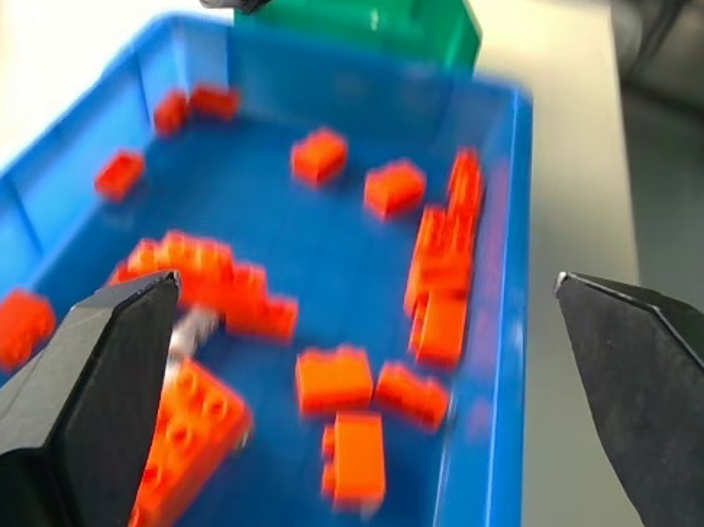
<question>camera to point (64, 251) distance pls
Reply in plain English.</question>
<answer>Looks like 26.5 cm.</answer>
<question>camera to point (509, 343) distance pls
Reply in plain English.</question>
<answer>Looks like 19.9 cm.</answer>
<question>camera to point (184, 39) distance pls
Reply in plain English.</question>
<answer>Looks like 33.3 cm.</answer>
